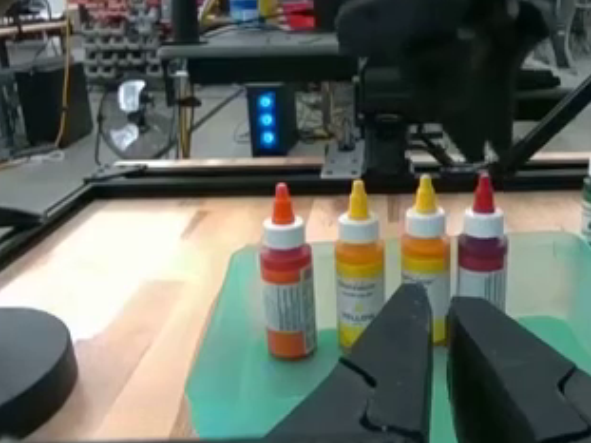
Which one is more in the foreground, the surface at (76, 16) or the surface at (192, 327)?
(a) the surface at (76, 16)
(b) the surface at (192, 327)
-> (b) the surface at (192, 327)
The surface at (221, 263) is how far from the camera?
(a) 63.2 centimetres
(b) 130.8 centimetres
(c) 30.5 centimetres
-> (a) 63.2 centimetres
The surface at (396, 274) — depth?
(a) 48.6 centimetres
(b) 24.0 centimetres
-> (a) 48.6 centimetres
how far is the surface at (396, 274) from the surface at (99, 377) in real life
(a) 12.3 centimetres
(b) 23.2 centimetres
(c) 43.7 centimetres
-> (b) 23.2 centimetres
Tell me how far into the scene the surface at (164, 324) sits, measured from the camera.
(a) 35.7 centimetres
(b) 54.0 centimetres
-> (b) 54.0 centimetres
